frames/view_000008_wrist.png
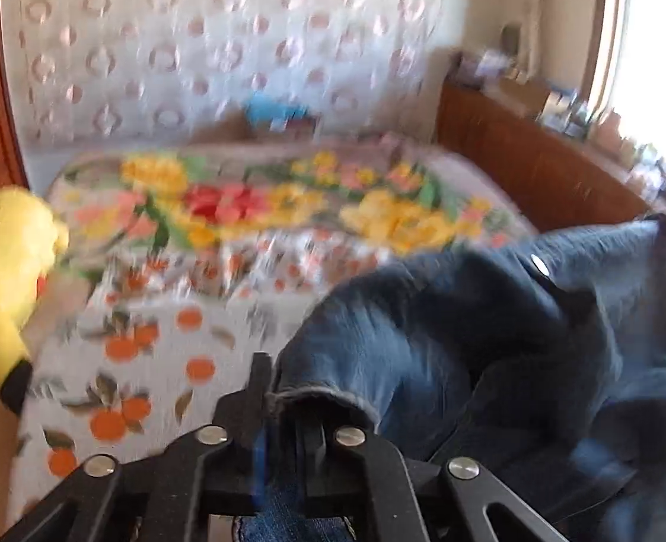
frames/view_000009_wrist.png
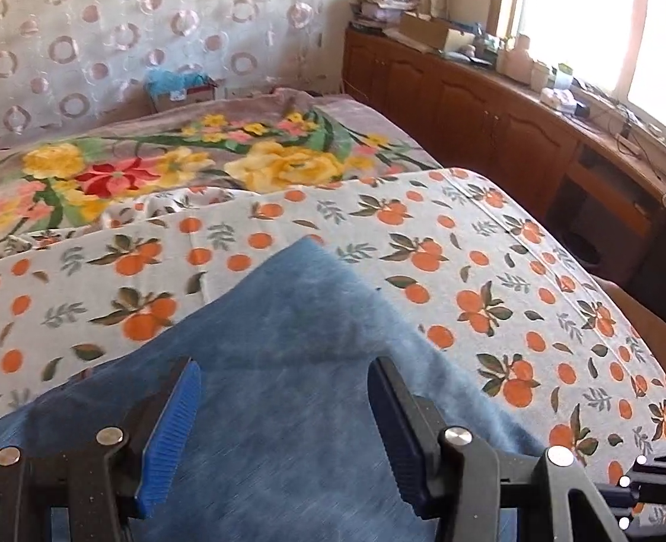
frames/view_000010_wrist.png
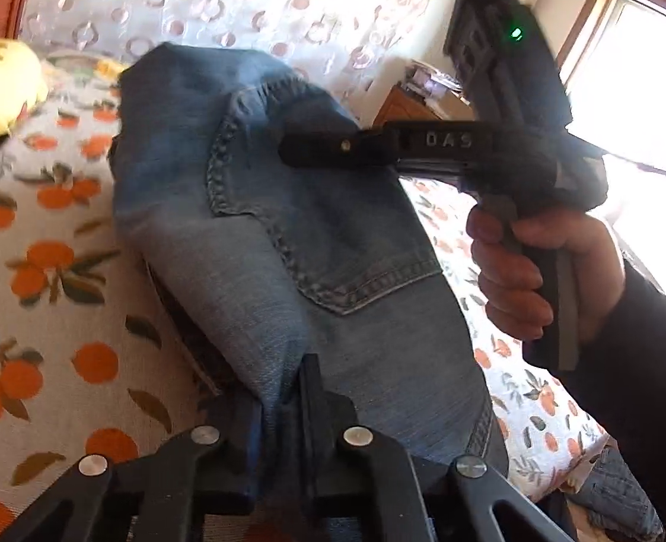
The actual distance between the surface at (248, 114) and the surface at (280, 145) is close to 2.2 cm.
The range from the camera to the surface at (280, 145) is 16.6 cm.
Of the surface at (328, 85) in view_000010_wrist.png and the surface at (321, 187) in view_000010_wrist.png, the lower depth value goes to the surface at (321, 187) in view_000010_wrist.png.
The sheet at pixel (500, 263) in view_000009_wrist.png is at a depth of 33.2 cm.
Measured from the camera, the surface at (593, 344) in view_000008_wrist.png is 15.9 cm away.
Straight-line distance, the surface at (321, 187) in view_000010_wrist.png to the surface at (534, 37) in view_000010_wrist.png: 13.2 cm.
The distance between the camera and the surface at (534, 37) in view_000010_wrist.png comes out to 12.9 cm.
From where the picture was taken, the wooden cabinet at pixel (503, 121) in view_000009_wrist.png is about 130.1 cm away.
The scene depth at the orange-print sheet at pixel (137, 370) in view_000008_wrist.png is 22.0 cm.
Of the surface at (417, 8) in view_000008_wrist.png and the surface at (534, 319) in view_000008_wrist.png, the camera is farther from the surface at (417, 8) in view_000008_wrist.png.
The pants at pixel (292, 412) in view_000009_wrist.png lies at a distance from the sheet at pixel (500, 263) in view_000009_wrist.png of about 25.7 cm.
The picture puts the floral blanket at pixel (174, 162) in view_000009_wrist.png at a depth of 88.0 cm.
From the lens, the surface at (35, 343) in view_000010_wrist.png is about 11.6 cm away.
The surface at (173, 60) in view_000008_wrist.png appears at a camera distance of 142.4 cm.
